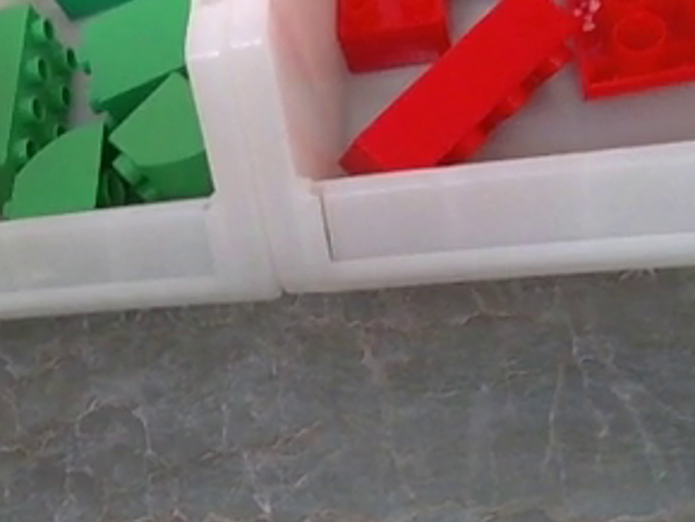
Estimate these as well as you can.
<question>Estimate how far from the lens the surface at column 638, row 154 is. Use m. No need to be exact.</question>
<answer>0.22m</answer>
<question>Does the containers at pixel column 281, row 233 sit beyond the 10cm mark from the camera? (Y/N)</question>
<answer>Y</answer>
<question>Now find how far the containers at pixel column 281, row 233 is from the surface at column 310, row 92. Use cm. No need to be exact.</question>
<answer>4cm</answer>
